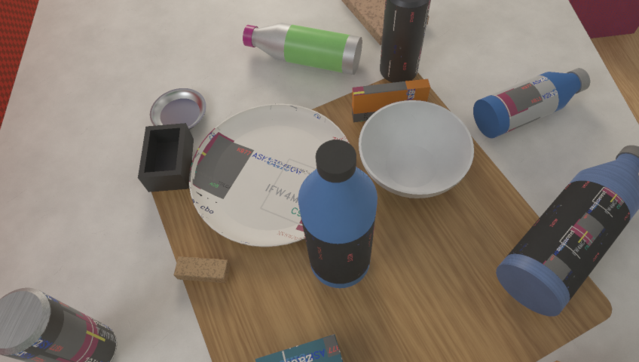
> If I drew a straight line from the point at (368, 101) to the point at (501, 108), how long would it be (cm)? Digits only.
16
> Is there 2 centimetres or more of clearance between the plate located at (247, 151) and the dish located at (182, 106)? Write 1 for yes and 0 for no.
1
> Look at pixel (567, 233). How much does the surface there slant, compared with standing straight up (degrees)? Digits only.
80
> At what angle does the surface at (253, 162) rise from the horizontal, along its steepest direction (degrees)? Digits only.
0
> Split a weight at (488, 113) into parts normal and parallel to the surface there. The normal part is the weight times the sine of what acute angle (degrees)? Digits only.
0
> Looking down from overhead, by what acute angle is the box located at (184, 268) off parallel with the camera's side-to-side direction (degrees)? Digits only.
5
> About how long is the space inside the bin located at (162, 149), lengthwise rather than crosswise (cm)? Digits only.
6
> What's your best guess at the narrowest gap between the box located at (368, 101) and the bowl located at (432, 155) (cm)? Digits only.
1
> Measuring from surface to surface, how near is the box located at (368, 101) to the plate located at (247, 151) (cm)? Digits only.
3
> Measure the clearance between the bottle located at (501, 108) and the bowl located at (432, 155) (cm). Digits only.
4
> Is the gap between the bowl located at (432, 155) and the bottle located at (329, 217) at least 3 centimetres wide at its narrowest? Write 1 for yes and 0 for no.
1
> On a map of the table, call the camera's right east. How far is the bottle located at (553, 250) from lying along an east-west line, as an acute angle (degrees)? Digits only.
45
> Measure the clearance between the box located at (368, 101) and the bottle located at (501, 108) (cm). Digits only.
6
